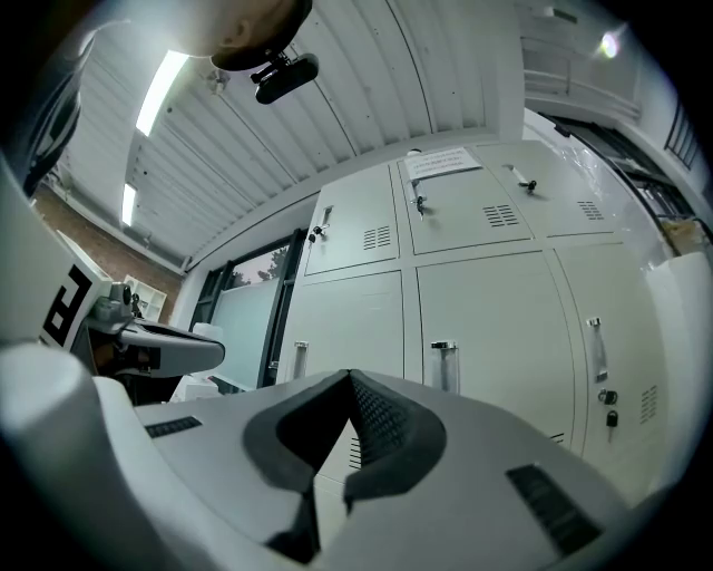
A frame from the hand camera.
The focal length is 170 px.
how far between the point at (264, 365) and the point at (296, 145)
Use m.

1.986

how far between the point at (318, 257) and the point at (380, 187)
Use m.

0.290

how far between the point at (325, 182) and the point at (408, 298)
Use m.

1.592

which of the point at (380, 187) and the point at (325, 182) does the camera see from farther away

point at (325, 182)

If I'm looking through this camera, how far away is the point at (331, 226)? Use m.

0.492

